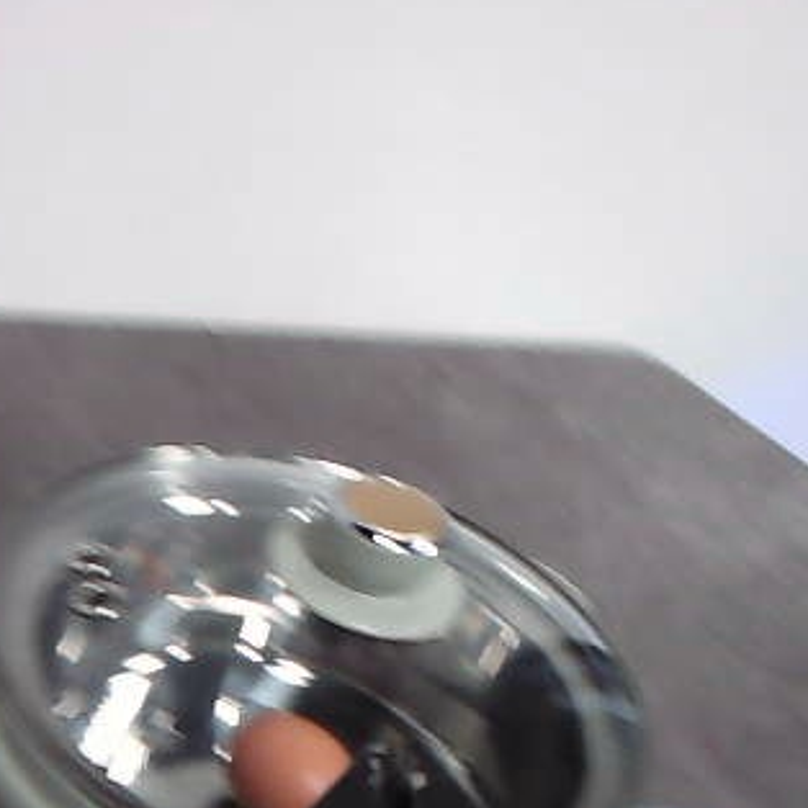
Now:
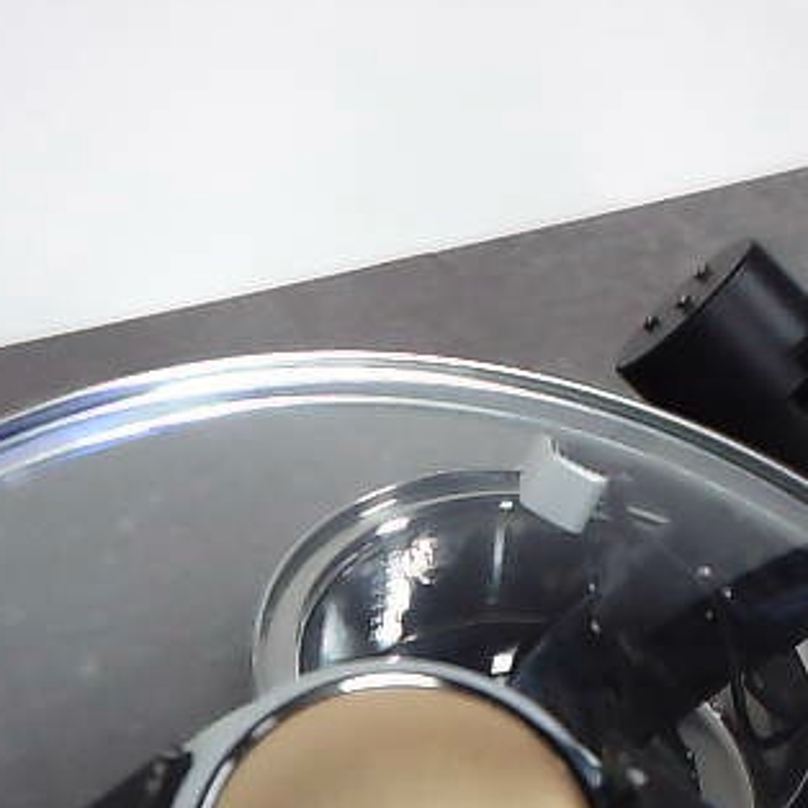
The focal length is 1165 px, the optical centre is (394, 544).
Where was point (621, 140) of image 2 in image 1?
[403, 269]
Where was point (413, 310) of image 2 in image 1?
[179, 372]
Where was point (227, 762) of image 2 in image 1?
moved
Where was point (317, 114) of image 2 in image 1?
[118, 151]
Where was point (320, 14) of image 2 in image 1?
[144, 52]
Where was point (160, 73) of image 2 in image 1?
out of view
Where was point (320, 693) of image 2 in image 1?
moved
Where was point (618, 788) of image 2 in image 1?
on the gripper
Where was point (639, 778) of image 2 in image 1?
on the gripper
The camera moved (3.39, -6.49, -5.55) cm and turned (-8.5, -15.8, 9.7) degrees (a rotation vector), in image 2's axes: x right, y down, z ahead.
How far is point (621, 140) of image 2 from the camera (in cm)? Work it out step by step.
In image 1: (403, 269)
Lens distortion: small
With the camera's turn undone = (403, 269) rotated by (8.5, 15.8, -9.7) degrees = (674, 38)
Disparity in y = 38 - 140 = -102 px
Pixels from centre = 38 - 544 = -506 px
Depth = (focal length * move down - pixels from centre * move ahead) / disparity = (1165 * (-6.49) - (-506) * (-5.55)) / (-102) = (-7560.85 - 2808.3) / (-102) = -10369.15 / (-102) = 101.7 cm
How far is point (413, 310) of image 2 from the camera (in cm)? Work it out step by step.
In image 1: (179, 372)
Lens distortion: small
With the camera's turn undone = (179, 372) rotated by (8.5, 15.8, -9.7) degrees = (459, 207)
Disparity in y = 207 - 310 = -103 px
Pixels from centre = 207 - 544 = -337 px
Depth = (focal length * move down - pixels from centre * move ahead) / disparity = (1165 * (-6.49) - (-337) * (-5.55)) / (-103) = (-7560.85 - 1870.35) / (-103) = -9431.2 / (-103) = 91.6 cm
